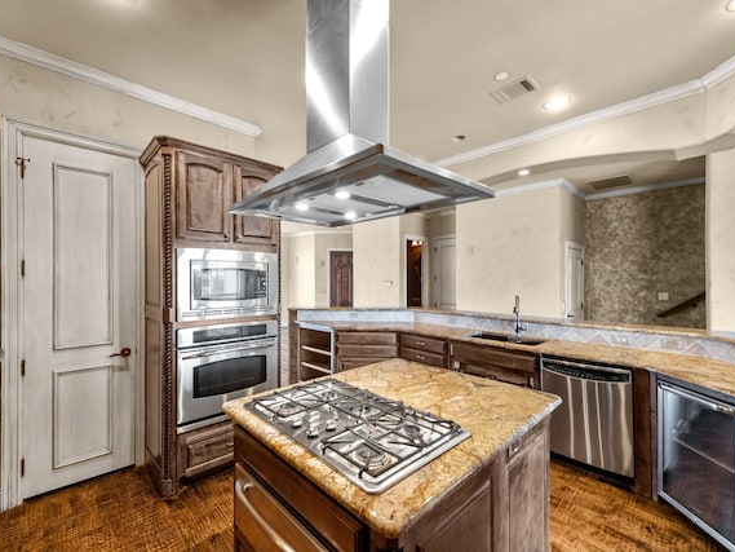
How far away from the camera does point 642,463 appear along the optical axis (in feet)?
7.41

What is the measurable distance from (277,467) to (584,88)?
324cm

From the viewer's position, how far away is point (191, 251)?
240 cm

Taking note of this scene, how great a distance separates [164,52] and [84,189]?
43.9 inches

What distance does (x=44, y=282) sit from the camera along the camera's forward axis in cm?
239

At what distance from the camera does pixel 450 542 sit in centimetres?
100

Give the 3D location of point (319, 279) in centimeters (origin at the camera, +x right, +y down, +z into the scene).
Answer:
(-124, 10, 916)

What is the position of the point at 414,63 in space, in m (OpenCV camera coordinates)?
(0.33, -1.47, 2.39)

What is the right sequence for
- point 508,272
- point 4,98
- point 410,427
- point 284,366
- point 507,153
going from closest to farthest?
point 410,427 → point 4,98 → point 507,153 → point 508,272 → point 284,366

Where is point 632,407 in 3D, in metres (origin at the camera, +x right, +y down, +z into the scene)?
(1.80, 0.89, 2.29)

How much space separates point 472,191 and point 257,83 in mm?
2083

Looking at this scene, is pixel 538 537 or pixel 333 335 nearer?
pixel 538 537

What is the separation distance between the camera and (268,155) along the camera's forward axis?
13.7ft

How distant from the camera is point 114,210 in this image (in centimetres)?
264

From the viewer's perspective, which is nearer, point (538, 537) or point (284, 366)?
point (538, 537)

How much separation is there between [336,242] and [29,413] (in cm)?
731

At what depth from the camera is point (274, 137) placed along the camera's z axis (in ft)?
12.0

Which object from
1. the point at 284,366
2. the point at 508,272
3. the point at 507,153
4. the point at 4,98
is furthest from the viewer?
the point at 284,366

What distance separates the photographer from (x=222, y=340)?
8.42ft

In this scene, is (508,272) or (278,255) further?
(508,272)

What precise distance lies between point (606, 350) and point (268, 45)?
3.27m

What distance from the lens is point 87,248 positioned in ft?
8.34

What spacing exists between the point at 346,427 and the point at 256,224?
1927 millimetres
